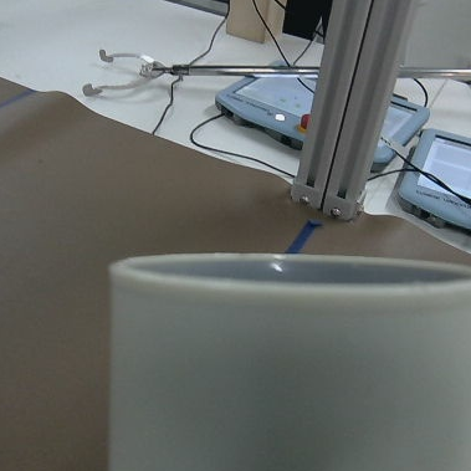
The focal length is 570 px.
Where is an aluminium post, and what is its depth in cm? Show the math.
Position in the image: (347, 60)
Edge pixels: (324, 45), (399, 67)
Apparent size = √((399 − 324)² + (67 − 45)²) = 78 px
True size ≈ 6.3 cm
Distance = focal length × true size ÷ apparent size = 570 × 6.3 ÷ 78 = 46.0 cm
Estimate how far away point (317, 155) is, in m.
0.53
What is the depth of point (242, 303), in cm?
15.4
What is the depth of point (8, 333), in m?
0.41
